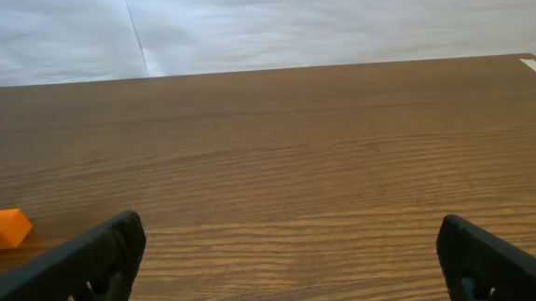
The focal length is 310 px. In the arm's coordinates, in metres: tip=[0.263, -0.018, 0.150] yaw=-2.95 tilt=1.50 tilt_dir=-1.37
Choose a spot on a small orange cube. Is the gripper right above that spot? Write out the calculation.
Small orange cube: pixel (7, 226)
Going straight down, the gripper lands: below the picture
Error right in the picture ≈ -0.271 m
Error up in the picture ≈ 0.119 m
Picture right, in the arm's axes = (cos(yaw), sin(yaw)) = (cos(-2.95), sin(-2.95)) = (-0.982, -0.190)
Picture up, in the arm's axes = (-sin(yaw), cos(yaw)) = (0.190, -0.982)
Move = error right × picture right + error up × picture up = -0.271 × (-0.982, -0.190) + 0.119 × (0.190, -0.982) = (0.289, -0.065) m
New position = tip + move = (0.263, -0.018) + (0.289, -0.065) = (0.552, -0.083) m
Distance to move = √(0.289² + (-0.065)²) = 0.296 m
Lined up (within 0.02 m)? 0.296 ≥ 0.02, so no
